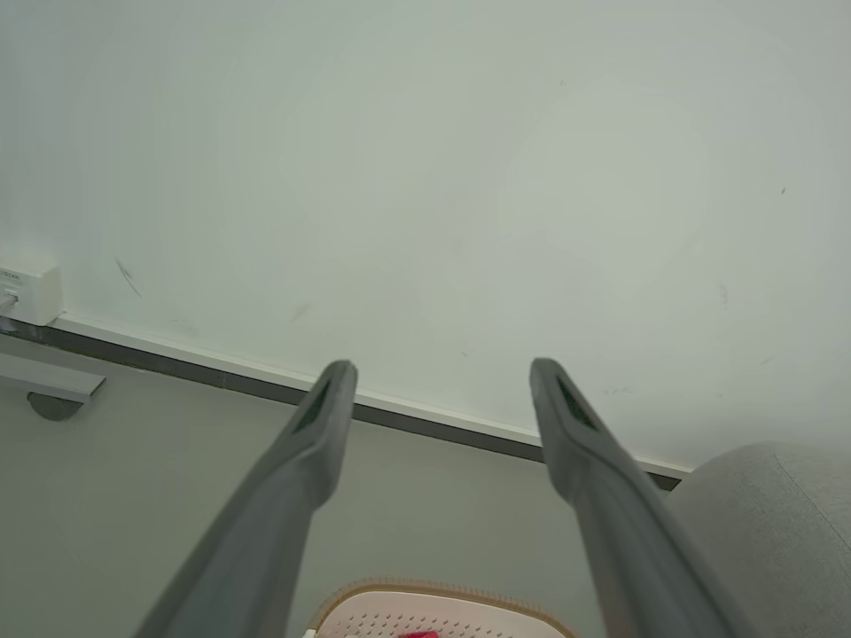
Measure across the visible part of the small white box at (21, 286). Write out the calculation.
Physical size ≈ 10.8 cm
Edges: (17, 249), (26, 321)
Size in pixels = √((26 - 17)² + (321 - 249)²) = 73 px
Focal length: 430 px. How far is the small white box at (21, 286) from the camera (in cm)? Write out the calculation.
Distance = focal length · physical size / size in pixels = 430 · 10.8 / 73 = 63.6 cm
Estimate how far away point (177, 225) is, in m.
0.610
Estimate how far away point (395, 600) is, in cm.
43.7
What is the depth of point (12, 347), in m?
0.638
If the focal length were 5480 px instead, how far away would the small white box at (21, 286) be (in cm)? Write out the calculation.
Distance = focal length · physical size / size in pixels = 5480 · 10.8 / 73 = 810.7 cm
